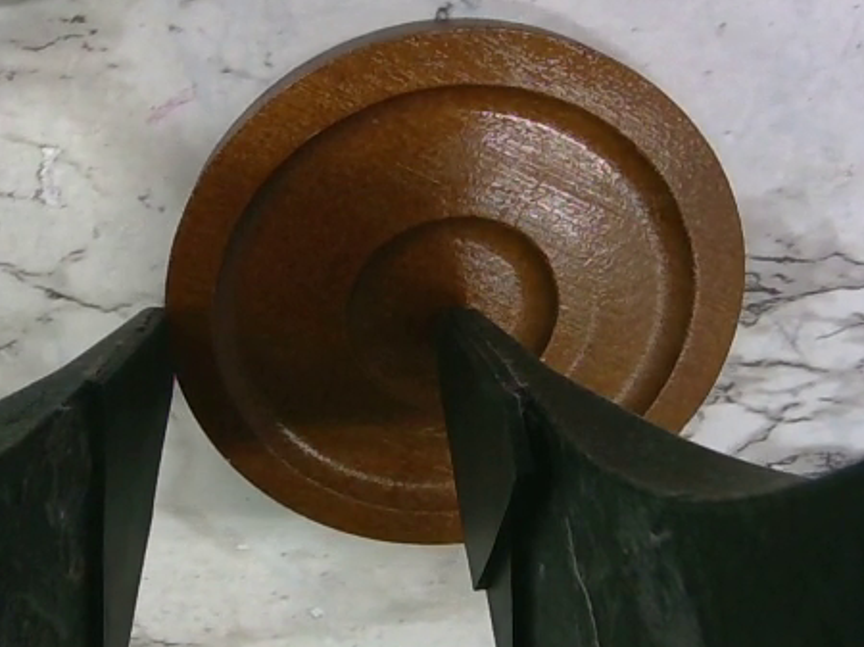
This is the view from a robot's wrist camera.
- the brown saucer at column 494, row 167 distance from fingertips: 4.7 centimetres
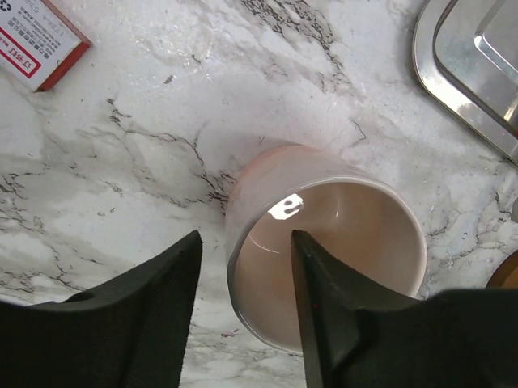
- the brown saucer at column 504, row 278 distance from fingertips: 24.1 centimetres
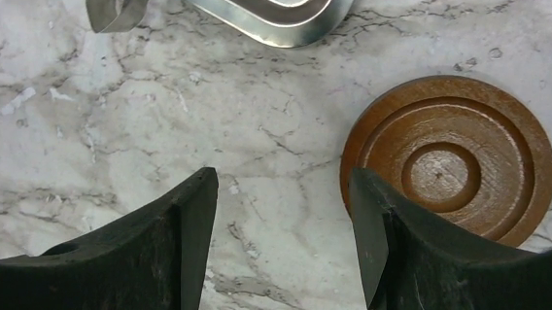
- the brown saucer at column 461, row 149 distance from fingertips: 10.5 centimetres
